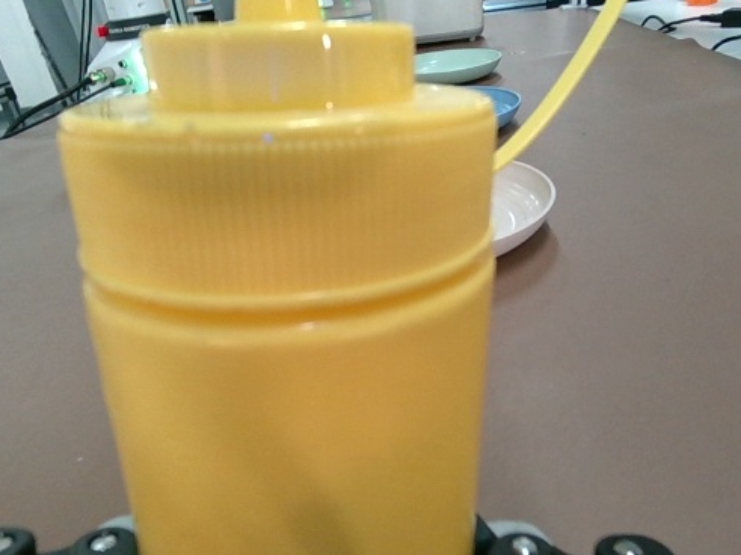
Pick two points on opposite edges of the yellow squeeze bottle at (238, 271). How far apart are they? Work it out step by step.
Physical size ≈ 5.6 cm
Edges: (85, 271), (492, 271)
Size in pixels = 492 − 85 = 407 px
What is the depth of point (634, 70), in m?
0.837
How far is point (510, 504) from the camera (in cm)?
21.9
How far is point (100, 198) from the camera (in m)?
0.069
